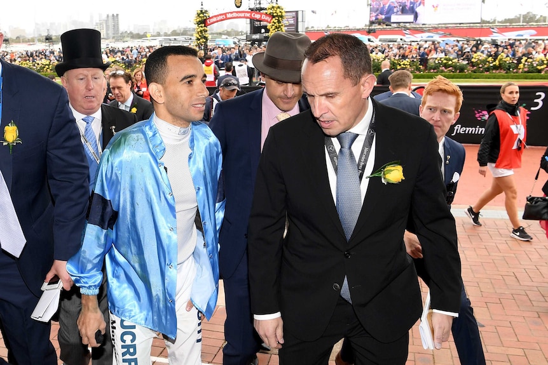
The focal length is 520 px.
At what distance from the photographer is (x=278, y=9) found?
3178 cm

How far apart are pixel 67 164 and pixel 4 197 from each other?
370mm

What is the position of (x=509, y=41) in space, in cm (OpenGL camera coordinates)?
(1675, 1004, -3691)

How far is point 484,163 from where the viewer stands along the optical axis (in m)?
7.73

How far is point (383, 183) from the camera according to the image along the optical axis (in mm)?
2469

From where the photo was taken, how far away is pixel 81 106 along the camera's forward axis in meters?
3.92

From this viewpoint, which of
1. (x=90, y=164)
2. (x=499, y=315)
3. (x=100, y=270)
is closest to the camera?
(x=100, y=270)

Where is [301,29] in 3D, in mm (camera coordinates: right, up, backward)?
(2835, 16074, -54438)

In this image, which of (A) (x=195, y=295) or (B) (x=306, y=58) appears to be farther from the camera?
(A) (x=195, y=295)

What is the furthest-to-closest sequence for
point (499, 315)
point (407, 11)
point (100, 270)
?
point (407, 11) → point (499, 315) → point (100, 270)

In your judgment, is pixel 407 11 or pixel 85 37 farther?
pixel 407 11

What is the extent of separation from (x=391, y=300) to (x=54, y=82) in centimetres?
229

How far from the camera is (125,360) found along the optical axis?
2.87m

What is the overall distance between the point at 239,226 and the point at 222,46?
3474 centimetres

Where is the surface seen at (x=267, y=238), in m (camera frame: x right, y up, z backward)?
(-0.03, -0.28, -2.63)

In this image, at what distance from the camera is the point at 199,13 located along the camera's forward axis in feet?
107

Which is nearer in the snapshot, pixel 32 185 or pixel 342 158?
pixel 342 158

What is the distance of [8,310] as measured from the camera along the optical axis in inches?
118

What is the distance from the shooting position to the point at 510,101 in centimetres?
784

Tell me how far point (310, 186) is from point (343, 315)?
0.69 m

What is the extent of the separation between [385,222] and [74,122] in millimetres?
1924

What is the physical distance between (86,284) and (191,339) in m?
0.70

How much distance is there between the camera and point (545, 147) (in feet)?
43.3
